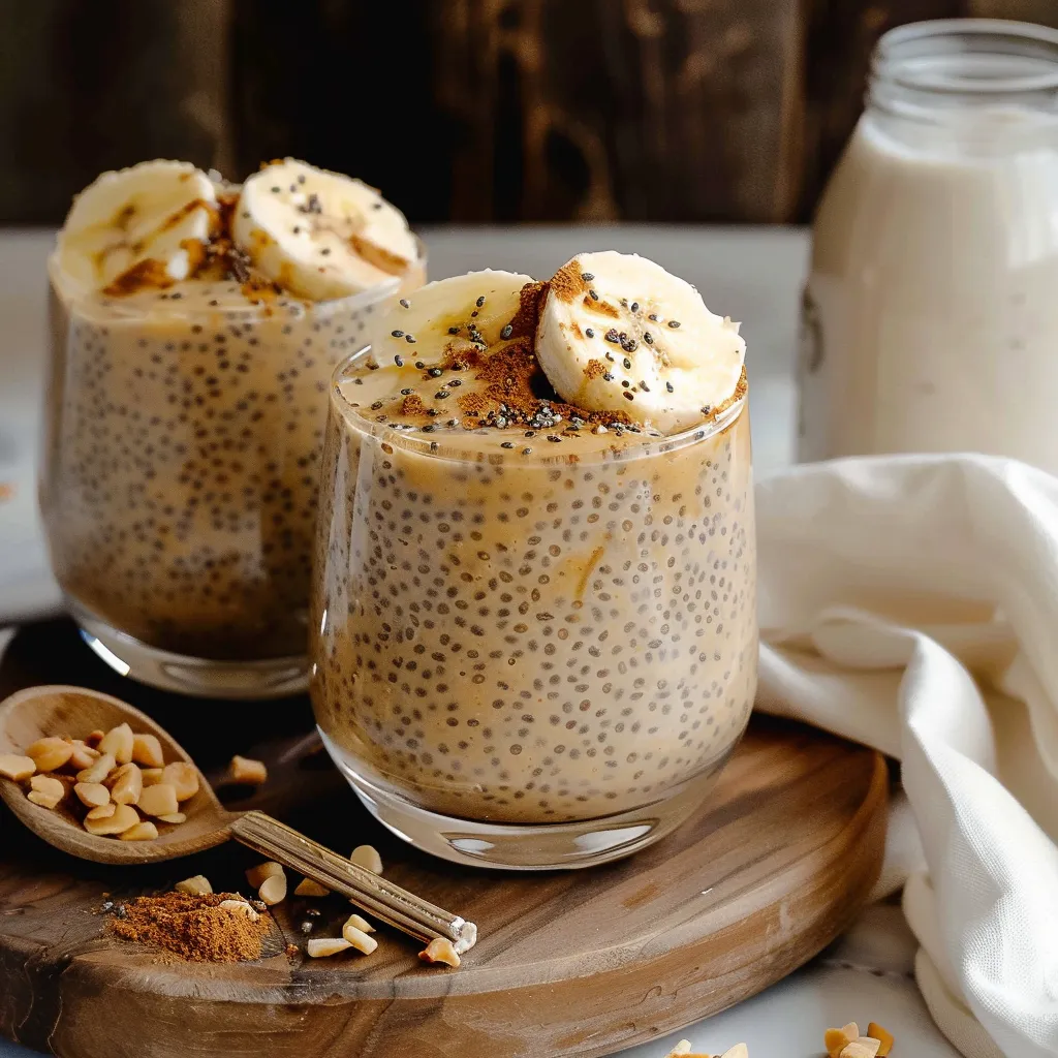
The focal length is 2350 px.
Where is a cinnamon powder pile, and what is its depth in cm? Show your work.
Location: (192, 927)
Edges: (113, 919), (262, 937)
Apparent size = √((262 - 113)² + (937 - 919)²) = 150 px
Real size ≈ 2.7 cm
Depth = focal length · real size / apparent size = 2350 · 2.7 / 150 = 42.3 cm
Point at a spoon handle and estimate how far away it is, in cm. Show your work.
Location: (352, 881)
Edges: (236, 820), (473, 944)
Apparent size = √((473 - 236)² + (944 - 820)²) = 267 px
Real size ≈ 4.8 cm
Depth = focal length · real size / apparent size = 2350 · 4.8 / 267 = 42.2 cm
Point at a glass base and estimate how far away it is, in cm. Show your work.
Location: (530, 836)
Edges: (368, 810), (676, 827)
Apparent size = √((676 - 368)² + (827 - 810)²) = 308 px
Real size ≈ 5.7 cm
Depth = focal length · real size / apparent size = 2350 · 5.7 / 308 = 43.5 cm
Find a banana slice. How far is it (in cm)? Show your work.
Location: (635, 343)
Edges: (545, 299), (736, 390)
Apparent size = √((736 - 545)² + (390 - 299)²) = 212 px
Real size ≈ 3.7 cm
Depth = focal length · real size / apparent size = 2350 · 3.7 / 212 = 41.0 cm
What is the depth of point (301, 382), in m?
0.470
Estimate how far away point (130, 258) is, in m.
0.470
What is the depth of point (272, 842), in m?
0.432
